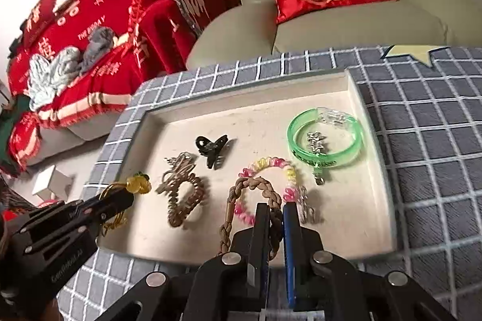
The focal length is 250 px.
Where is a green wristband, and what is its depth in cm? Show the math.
Pixel: (332, 117)
Endpoints: (287, 137), (362, 137)
Span in pixels = 362 − 287 = 75 px
Actual span ≈ 7.3 cm
Distance from the camera = focal length × actual span / span in pixels = 250 × 7.3 / 75 = 24.3 cm
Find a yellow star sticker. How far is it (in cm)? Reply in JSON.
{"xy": [420, 53], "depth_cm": 31.0}
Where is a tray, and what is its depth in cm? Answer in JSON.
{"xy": [354, 205], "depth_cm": 20.4}
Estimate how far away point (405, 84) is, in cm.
27.8
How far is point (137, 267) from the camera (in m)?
0.214
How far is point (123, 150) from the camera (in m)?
0.336
